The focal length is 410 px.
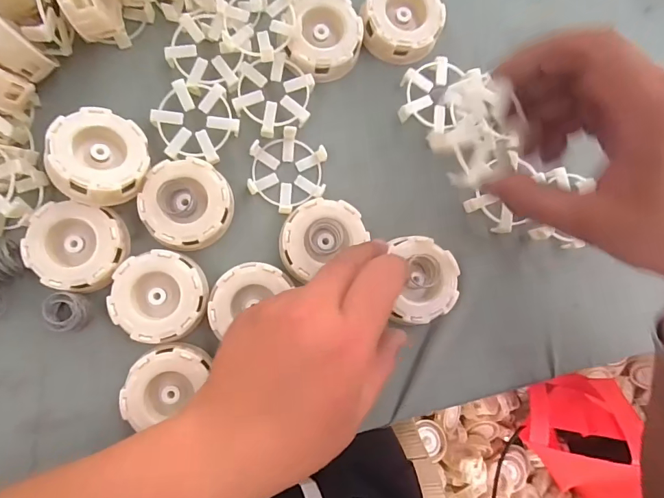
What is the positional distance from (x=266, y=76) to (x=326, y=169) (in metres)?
0.079

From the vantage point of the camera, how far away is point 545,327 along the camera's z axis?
1.057ft

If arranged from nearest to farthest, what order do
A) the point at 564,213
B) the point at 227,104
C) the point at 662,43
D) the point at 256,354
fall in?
1. the point at 256,354
2. the point at 564,213
3. the point at 227,104
4. the point at 662,43

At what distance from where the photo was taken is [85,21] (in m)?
0.242

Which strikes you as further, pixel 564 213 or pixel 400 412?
pixel 400 412

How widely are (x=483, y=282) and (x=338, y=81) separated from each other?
0.619ft

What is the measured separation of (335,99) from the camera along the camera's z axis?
12.20 inches

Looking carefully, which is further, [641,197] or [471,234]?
[471,234]

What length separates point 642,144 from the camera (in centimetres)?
18.8

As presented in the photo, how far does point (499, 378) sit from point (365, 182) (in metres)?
0.179

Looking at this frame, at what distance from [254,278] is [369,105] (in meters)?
0.159

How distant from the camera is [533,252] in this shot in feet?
1.073

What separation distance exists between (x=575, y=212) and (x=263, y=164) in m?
0.197

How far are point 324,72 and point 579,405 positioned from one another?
65.8 cm

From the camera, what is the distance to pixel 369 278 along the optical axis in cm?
20.7

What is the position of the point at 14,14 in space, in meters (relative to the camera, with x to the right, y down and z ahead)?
(-0.197, -0.145, 0.235)

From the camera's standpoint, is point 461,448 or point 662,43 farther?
point 461,448

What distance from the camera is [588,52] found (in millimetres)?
193

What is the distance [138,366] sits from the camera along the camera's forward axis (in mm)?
251

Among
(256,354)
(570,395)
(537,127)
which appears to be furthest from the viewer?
(570,395)

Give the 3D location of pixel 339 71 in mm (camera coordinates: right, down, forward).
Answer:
(5, -131, 302)

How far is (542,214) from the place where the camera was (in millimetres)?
222

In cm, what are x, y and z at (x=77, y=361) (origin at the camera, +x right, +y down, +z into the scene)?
(-17.4, 7.7, 26.3)
